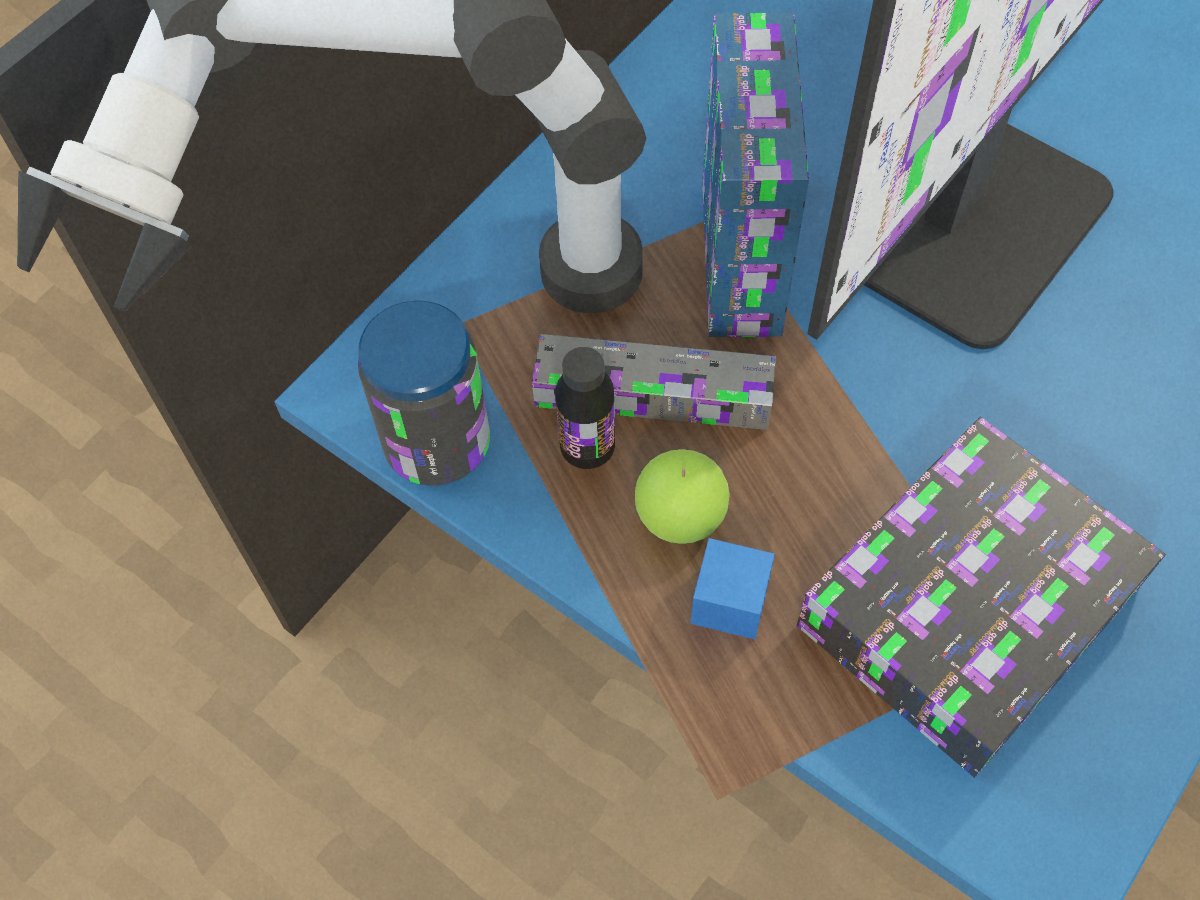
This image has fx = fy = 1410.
the jar at (424, 392) z-depth: 96.9 cm
depth order the spot at pixel (171, 869) vs the box at (976, 593) - farther: the spot at pixel (171, 869)
the spot at pixel (206, 560) observed depth: 191.5 cm
measured depth of the bottle at (585, 409): 101.6 cm
